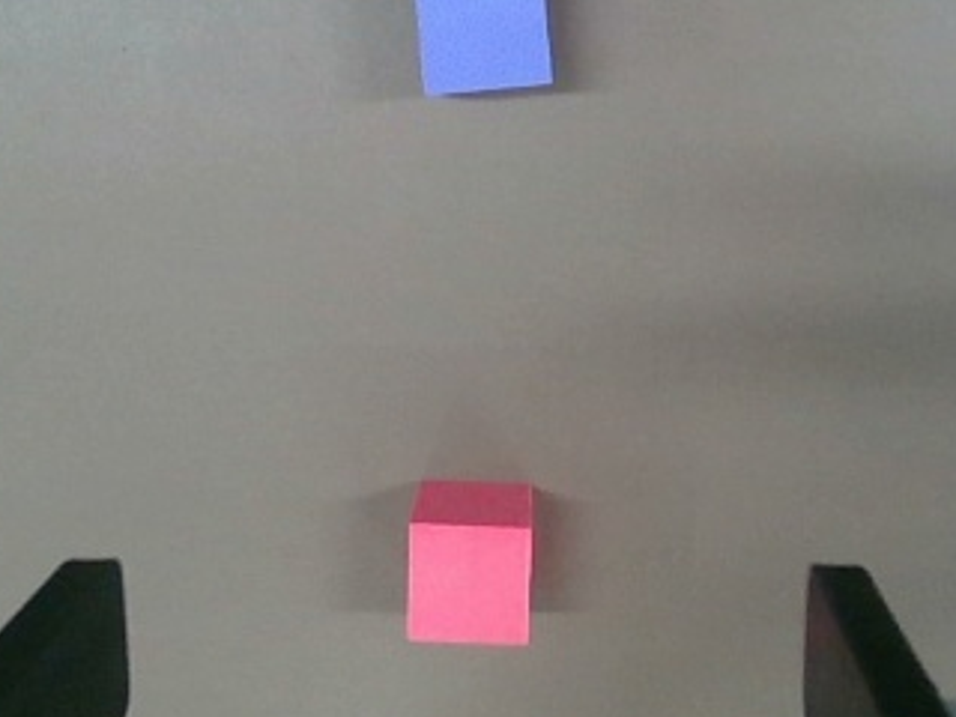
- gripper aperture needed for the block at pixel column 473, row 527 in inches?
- 2.3 inches
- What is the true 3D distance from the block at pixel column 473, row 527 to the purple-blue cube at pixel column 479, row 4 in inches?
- 10.0 inches
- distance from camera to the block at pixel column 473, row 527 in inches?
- 22.4 inches
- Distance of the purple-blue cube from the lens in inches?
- 21.2 inches
